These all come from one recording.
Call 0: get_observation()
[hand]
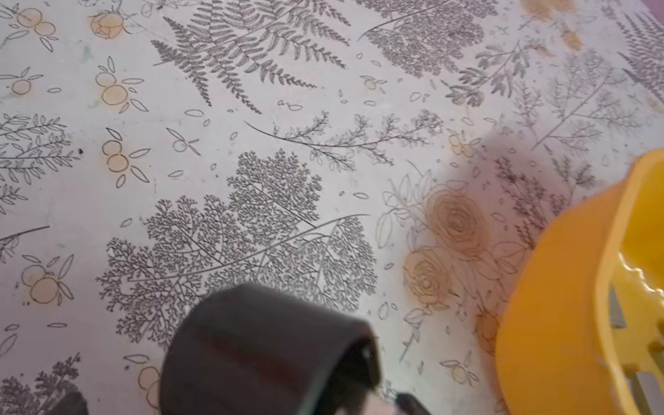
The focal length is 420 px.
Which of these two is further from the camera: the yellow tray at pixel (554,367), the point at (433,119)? point at (433,119)
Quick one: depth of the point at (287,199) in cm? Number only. 21.5
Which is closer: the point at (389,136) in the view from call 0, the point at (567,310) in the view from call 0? point at (567,310) in the view from call 0
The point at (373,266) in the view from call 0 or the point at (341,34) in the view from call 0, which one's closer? point at (373,266) in the view from call 0
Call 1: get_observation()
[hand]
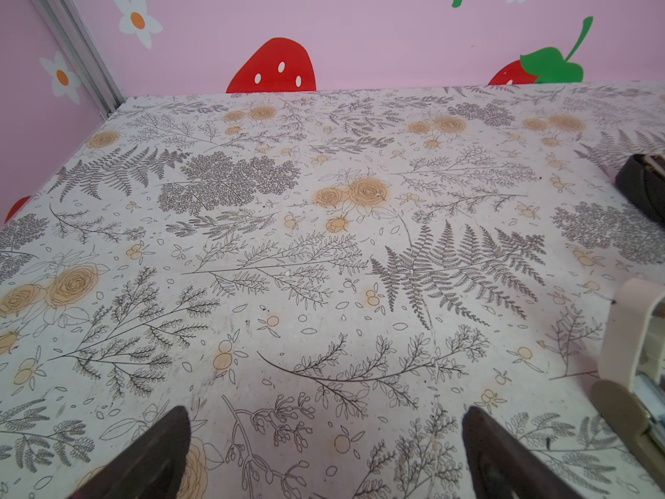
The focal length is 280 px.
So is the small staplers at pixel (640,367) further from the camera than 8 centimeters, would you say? yep
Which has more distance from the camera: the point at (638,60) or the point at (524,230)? point at (638,60)
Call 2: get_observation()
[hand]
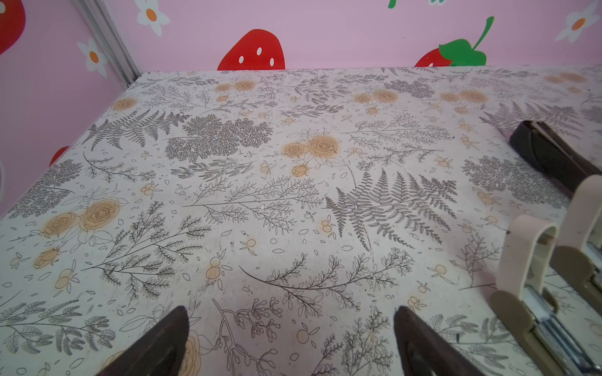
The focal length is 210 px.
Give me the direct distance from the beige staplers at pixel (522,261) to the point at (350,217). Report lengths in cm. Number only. 12.6
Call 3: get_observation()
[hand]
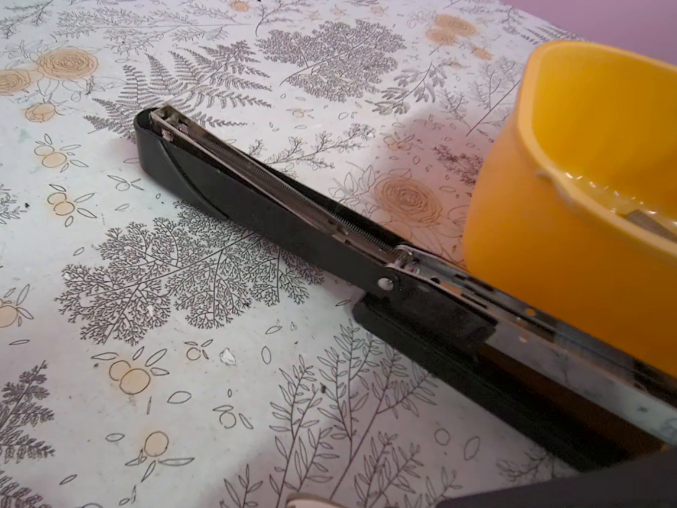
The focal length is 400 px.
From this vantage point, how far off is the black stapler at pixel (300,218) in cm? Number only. 17.5
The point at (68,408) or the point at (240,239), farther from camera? point at (240,239)
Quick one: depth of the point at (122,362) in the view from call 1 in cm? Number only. 19.1
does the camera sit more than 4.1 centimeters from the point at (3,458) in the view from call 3 yep
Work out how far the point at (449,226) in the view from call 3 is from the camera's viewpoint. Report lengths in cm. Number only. 24.6
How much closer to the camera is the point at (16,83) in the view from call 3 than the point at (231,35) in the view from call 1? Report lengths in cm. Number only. 21.8
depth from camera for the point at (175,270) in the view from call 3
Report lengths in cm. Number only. 16.9
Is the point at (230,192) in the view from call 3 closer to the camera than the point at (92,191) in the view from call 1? yep
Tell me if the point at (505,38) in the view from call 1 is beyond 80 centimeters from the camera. nope
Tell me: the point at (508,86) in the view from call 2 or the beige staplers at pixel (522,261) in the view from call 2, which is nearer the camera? beige staplers at pixel (522,261) in the view from call 2
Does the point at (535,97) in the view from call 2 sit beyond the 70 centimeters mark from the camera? nope
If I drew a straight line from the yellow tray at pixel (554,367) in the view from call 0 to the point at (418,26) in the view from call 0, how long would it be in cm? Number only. 22.2
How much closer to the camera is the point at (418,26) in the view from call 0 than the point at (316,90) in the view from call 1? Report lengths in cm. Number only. 17.1
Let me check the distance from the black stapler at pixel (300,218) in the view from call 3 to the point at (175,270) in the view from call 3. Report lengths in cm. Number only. 6.0
